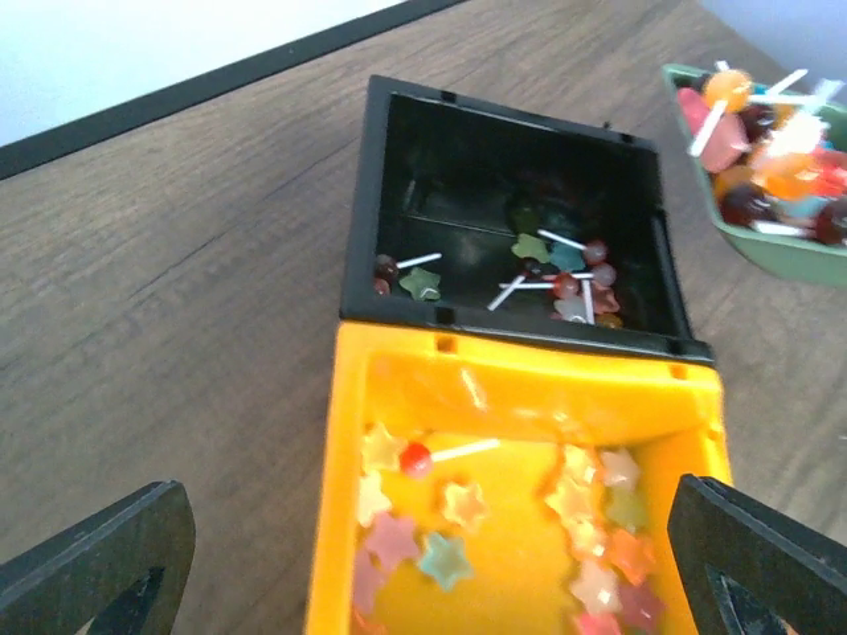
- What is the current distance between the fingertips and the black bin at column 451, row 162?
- 20.3 cm
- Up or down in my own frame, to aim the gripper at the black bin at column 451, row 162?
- up
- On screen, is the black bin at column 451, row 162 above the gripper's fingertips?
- yes
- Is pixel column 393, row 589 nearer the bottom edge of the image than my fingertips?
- yes
